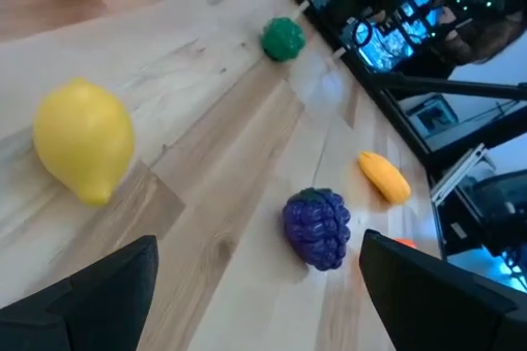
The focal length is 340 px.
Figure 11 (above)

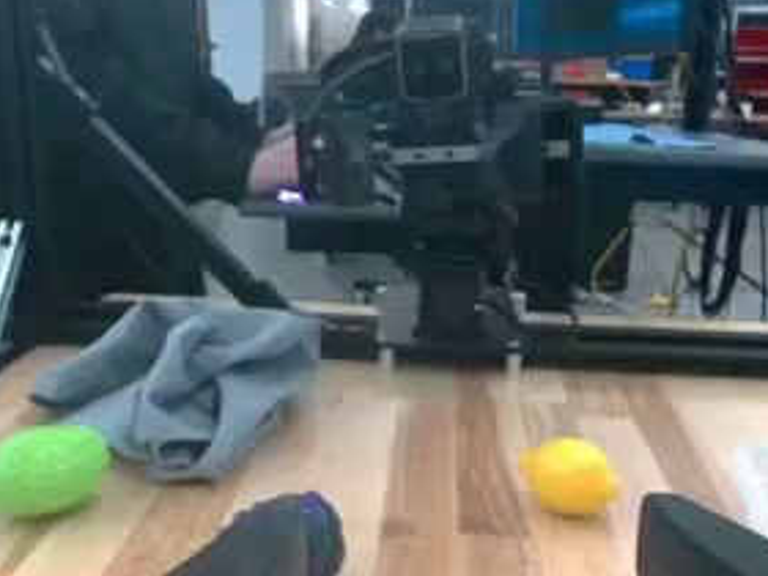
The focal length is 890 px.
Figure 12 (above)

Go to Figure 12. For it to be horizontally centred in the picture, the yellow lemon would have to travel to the left.
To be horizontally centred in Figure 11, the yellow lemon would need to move right.
